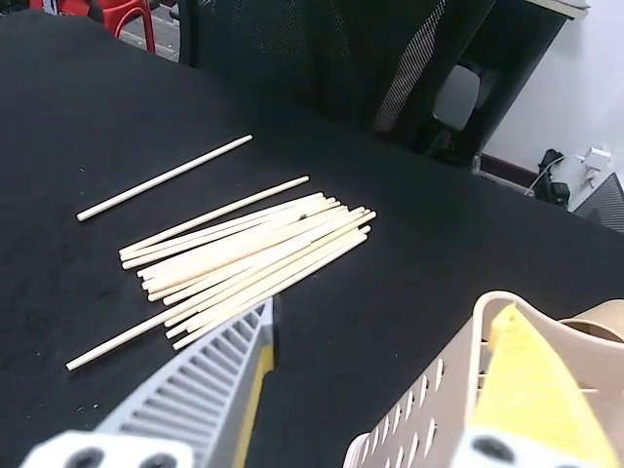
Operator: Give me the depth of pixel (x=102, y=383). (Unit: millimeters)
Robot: 287 millimeters
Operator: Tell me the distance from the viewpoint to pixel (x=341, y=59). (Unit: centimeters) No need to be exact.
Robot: 63 centimeters
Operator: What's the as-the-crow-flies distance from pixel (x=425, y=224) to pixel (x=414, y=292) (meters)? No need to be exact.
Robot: 0.09 meters
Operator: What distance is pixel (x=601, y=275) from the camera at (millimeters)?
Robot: 460 millimeters
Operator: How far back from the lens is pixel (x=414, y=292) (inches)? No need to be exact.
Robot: 15 inches
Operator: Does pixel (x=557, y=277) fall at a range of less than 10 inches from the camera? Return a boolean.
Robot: false
